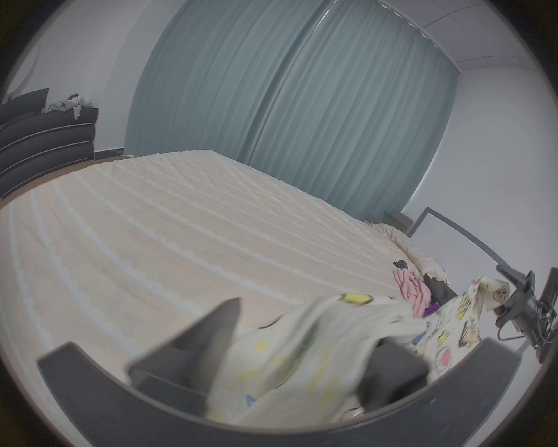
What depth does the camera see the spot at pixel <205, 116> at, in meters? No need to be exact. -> 1.10
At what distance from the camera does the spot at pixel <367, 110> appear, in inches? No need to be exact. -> 40
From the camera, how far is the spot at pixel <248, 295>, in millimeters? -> 213
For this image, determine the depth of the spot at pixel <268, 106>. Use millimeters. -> 1069
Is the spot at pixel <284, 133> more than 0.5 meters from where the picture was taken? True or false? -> True.
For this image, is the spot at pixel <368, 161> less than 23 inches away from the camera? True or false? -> False.
